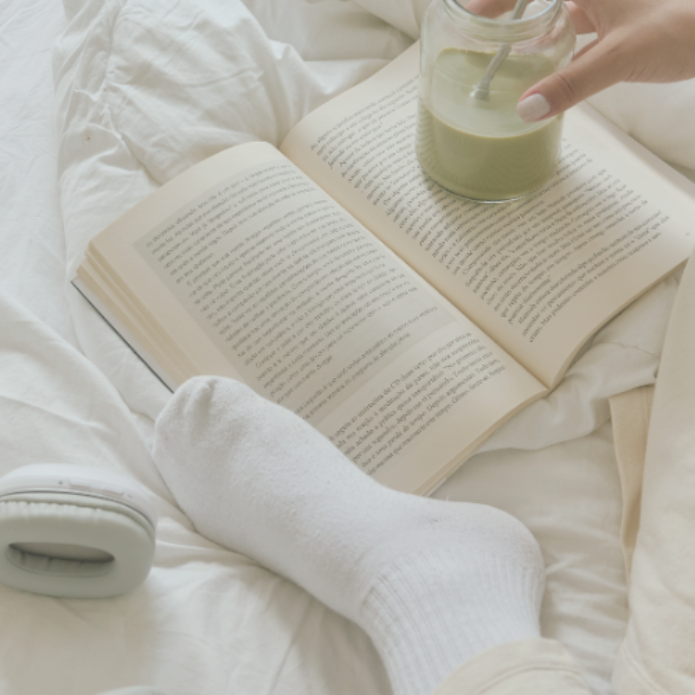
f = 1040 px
Grasp planning: width of the matcha latte (centimeters)?
=> 7.8
How long is the book page at pixel (x=312, y=314) at its longest point (centimeters)?
=> 22.4
